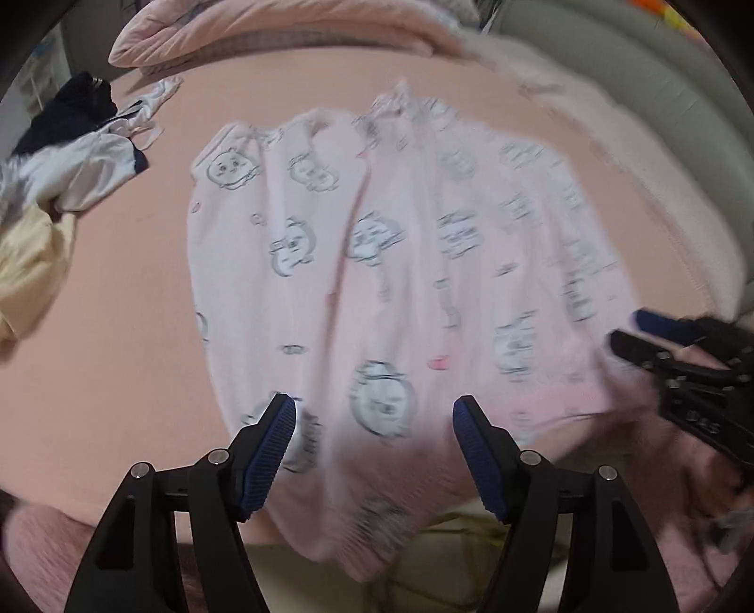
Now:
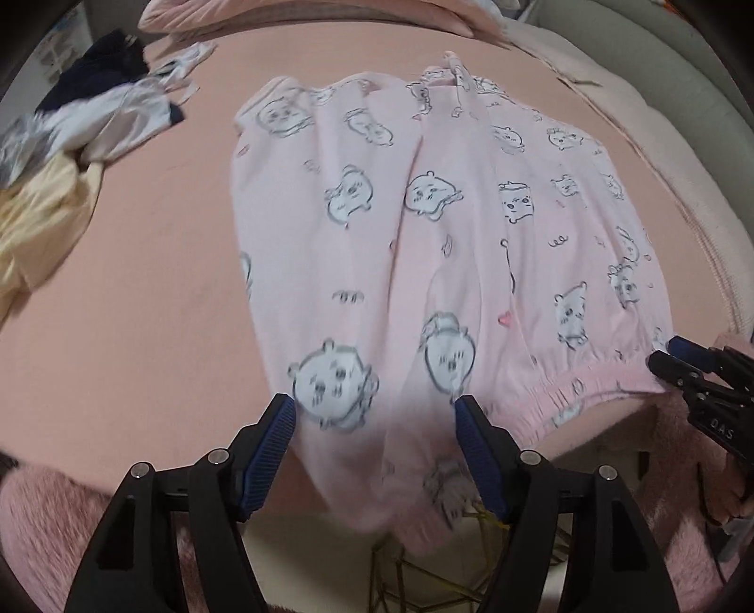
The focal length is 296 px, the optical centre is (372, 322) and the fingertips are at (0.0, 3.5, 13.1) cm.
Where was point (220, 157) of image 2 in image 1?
[182, 210]
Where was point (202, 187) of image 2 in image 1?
[167, 244]
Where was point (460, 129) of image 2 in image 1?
[403, 164]
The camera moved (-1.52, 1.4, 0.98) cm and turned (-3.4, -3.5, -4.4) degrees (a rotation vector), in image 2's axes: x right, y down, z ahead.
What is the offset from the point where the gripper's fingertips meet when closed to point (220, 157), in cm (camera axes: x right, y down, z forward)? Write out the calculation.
In image 1: (182, 210)
Lens distortion: too large to triangulate
Depth ≈ 16.8 cm
Right of the camera ≈ -10.9 cm
Down from the camera ≈ -11.9 cm
Offset = (right, down, depth) - fingertips = (-10.9, -11.9, 16.8) - (0.0, 3.5, 13.1) = (-10.9, -15.4, 3.7) cm
If I closed now, would that point be between the fingertips? no
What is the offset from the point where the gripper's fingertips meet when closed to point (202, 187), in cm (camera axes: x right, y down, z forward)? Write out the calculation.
In image 1: (167, 244)
Lens distortion: too large to triangulate
Depth ≈ 15.6 cm
Right of the camera ≈ -11.1 cm
Down from the camera ≈ -8.8 cm
Offset = (right, down, depth) - fingertips = (-11.1, -8.8, 15.6) - (0.0, 3.5, 13.1) = (-11.1, -12.3, 2.5) cm
If I closed now, would that point be between the fingertips? no
